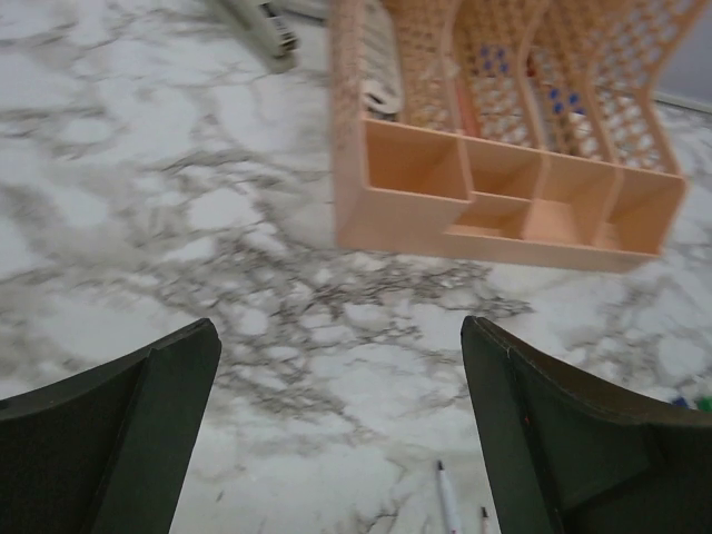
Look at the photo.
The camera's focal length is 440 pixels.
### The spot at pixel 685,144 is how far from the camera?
It's roughly 60.7cm from the lens.

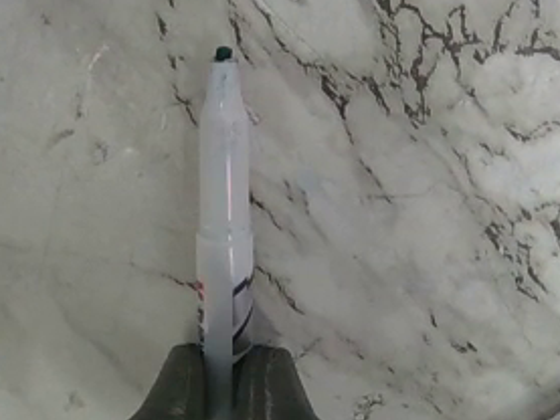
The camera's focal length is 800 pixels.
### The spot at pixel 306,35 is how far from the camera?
It's roughly 13.1cm from the lens.

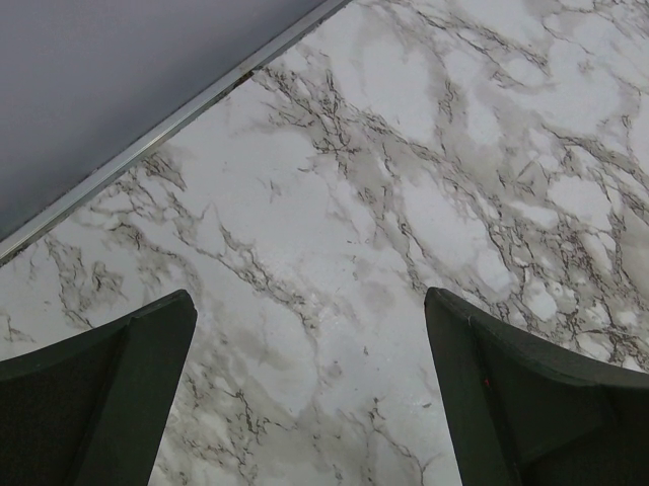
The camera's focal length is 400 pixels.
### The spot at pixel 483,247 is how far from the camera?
It's roughly 30.5cm from the lens.

